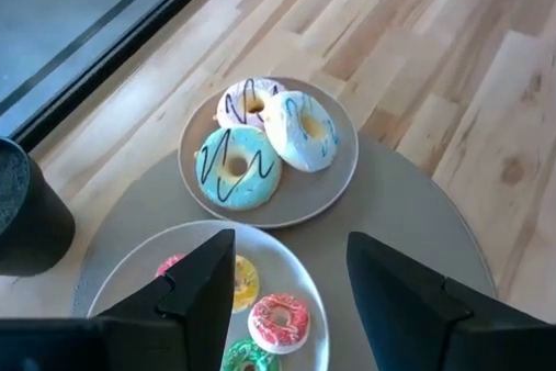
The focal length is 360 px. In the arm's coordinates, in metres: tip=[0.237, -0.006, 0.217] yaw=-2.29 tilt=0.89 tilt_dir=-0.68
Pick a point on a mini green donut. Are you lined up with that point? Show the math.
Mini green donut: pixel (249, 364)
Going straight down, the gripper lands at: (290, 338)
Error right in the image ≈ -0.034 m
Error up in the image ≈ -0.016 m
Image right, in the arm's axes = (cos(yaw), sin(yaw)) = (cos(-2.29), sin(-2.29)) = (-0.659, -0.752)
Image up, in the arm's axes = (-sin(yaw), cos(yaw)) = (0.752, -0.659)
Move = error right × image right + error up × image up = -0.034 × (-0.659, -0.752) + (-0.016) × (0.752, -0.659) = (0.010, 0.036) m
Target = tip + move = (0.237, -0.006) + (0.010, 0.036) = (0.247, 0.030) m
Length of the move = √(0.010² + 0.036²) = 0.037 m
Lined up (within 0.02 m)? 0.037 ≥ 0.02, so no
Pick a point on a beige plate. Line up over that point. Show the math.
Beige plate: pixel (308, 191)
Going straight down, the gripper lands at: (290, 338)
Error right in the image ≈ 0.022 m
Error up in the image ≈ 0.140 m
Image right, in the arm's axes = (cos(yaw), sin(yaw)) = (cos(-2.29), sin(-2.29)) = (-0.659, -0.752)
Image up, in the arm's axes = (-sin(yaw), cos(yaw)) = (0.752, -0.659)
Move = error right × image right + error up × image up = 0.022 × (-0.659, -0.752) + 0.140 × (0.752, -0.659) = (0.091, -0.109) m
Target = tip + move = (0.237, -0.006) + (0.091, -0.109) = (0.328, -0.115) m
Length of the move = √(0.091² + (-0.109)²) = 0.142 m
Lined up before the move (within 0.02 m)? 0.142 ≥ 0.02, so no
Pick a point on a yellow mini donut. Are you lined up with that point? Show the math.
Yellow mini donut: pixel (247, 284)
Going straight down, the gripper lands at: (290, 338)
Error right in the image ≈ -0.035 m
Error up in the image ≈ 0.045 m
Image right, in the arm's axes = (cos(yaw), sin(yaw)) = (cos(-2.29), sin(-2.29)) = (-0.659, -0.752)
Image up, in the arm's axes = (-sin(yaw), cos(yaw)) = (0.752, -0.659)
Move = error right × image right + error up × image up = -0.035 × (-0.659, -0.752) + 0.045 × (0.752, -0.659) = (0.057, -0.003) m
Target = tip + move = (0.237, -0.006) + (0.057, -0.003) = (0.294, -0.009) m
Length of the move = √(0.057² + (-0.003)²) = 0.057 m
Lined up (within 0.02 m)? 0.057 ≥ 0.02, so no
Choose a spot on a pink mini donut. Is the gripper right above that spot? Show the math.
Pink mini donut: pixel (279, 316)
Going straight down, the gripper lands at: (290, 338)
Error right in the image ≈ -0.009 m
Error up in the image ≈ 0.018 m
Image right, in the arm's axes = (cos(yaw), sin(yaw)) = (cos(-2.29), sin(-2.29)) = (-0.659, -0.752)
Image up, in the arm's axes = (-sin(yaw), cos(yaw)) = (0.752, -0.659)
Move = error right × image right + error up × image up = -0.009 × (-0.659, -0.752) + 0.018 × (0.752, -0.659) = (0.019, -0.005) m
Target = tip + move = (0.237, -0.006) + (0.019, -0.005) = (0.256, -0.011) m
Length of the move = √(0.019² + (-0.005)²) = 0.01965 m
Lined up (within 0.02 m)? 0.01965 < 0.02, so yes
